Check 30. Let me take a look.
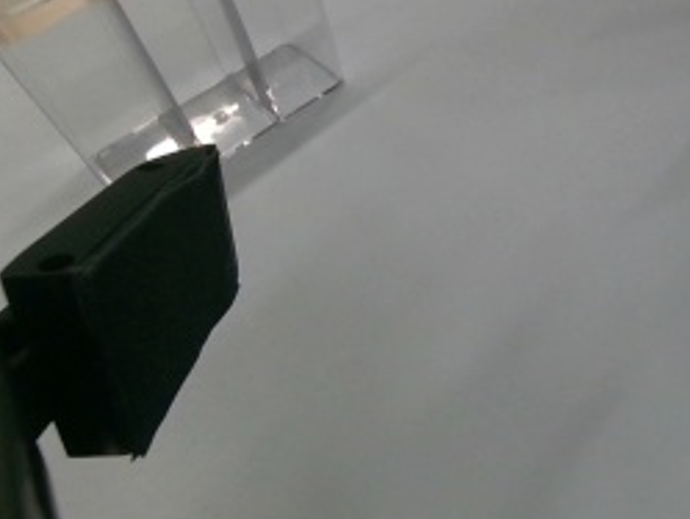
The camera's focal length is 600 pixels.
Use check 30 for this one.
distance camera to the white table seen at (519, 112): 27.7 centimetres
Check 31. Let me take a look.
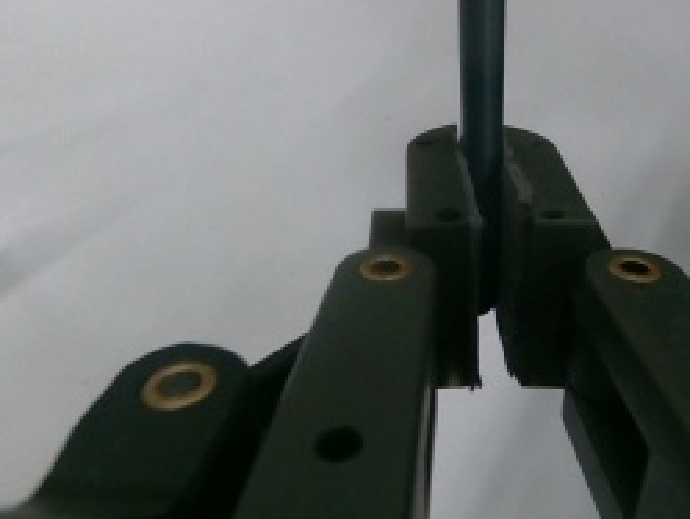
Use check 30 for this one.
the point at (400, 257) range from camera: 24.5 centimetres
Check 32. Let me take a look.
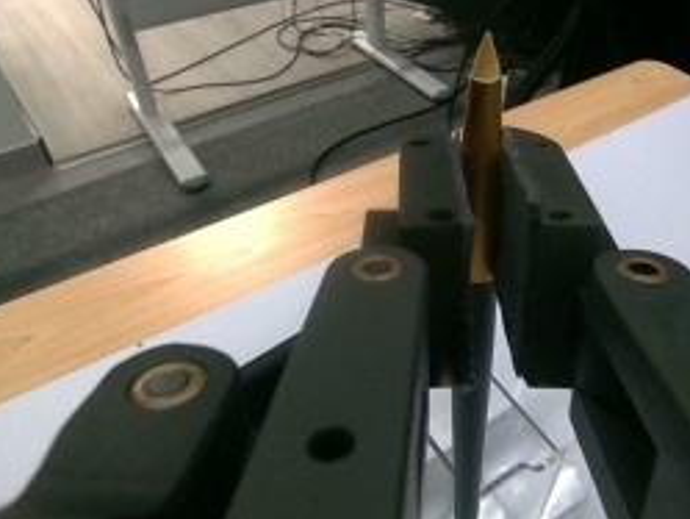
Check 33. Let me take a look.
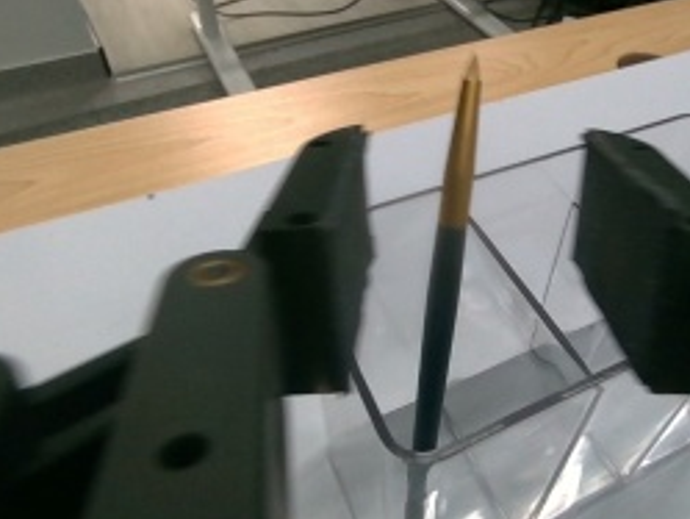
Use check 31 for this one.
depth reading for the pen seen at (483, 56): 9.1 centimetres
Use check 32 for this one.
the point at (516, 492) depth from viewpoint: 20.3 centimetres
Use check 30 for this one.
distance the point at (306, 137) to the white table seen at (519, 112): 10.5 centimetres
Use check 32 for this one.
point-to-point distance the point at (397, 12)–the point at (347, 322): 251.4 centimetres
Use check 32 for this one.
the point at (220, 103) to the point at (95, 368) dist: 164.9 centimetres
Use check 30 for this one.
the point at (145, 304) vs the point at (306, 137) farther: The point at (306, 137)
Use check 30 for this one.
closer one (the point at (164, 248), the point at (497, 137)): The point at (164, 248)
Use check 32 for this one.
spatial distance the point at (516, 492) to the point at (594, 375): 14.1 centimetres
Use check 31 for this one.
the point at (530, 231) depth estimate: 8.4 centimetres
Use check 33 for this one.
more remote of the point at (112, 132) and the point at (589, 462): The point at (112, 132)
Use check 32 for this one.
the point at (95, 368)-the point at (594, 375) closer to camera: The point at (594, 375)
